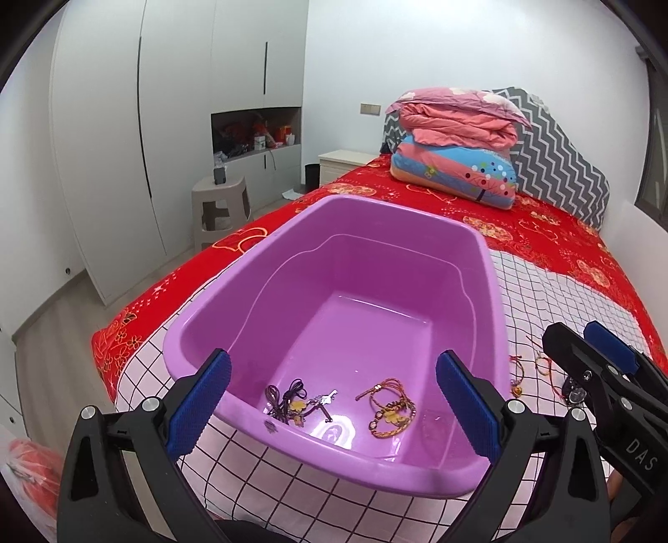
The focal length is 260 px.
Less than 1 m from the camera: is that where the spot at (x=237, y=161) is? nope
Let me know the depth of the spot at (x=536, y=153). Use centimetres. about 117 cm
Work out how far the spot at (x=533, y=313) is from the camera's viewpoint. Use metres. about 0.48 m
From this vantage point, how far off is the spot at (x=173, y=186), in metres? about 1.25 m
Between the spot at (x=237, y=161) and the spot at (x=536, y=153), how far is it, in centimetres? about 214 cm
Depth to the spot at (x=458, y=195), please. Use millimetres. about 1076 mm
